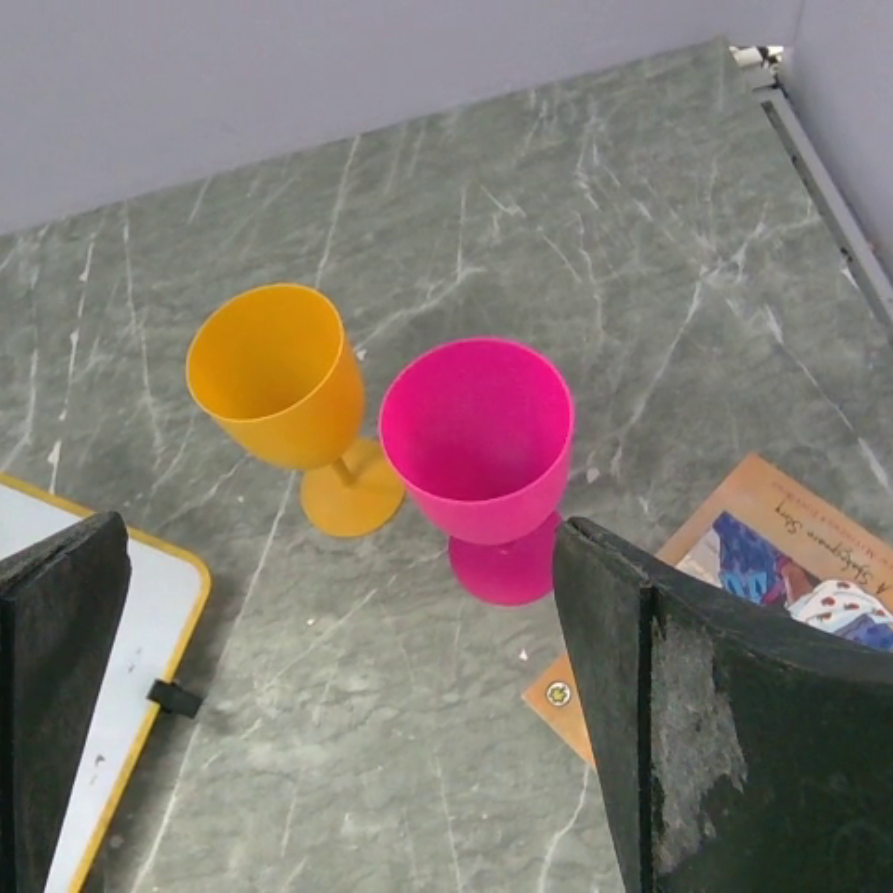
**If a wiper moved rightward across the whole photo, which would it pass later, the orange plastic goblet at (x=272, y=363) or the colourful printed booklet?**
The colourful printed booklet

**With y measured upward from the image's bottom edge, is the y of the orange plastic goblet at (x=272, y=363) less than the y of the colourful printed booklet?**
No

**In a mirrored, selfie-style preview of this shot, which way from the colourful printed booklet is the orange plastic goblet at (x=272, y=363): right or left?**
Right

